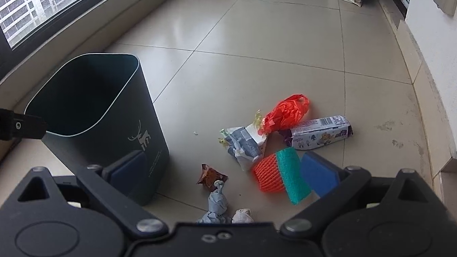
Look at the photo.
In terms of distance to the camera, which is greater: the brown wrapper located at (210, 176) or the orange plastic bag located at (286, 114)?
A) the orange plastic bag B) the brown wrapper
A) the orange plastic bag
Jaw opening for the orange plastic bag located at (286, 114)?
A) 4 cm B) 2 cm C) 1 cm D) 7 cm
D) 7 cm
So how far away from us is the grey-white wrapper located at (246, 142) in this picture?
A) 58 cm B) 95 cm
A) 58 cm
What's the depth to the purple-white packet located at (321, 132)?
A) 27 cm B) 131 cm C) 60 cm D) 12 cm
C) 60 cm
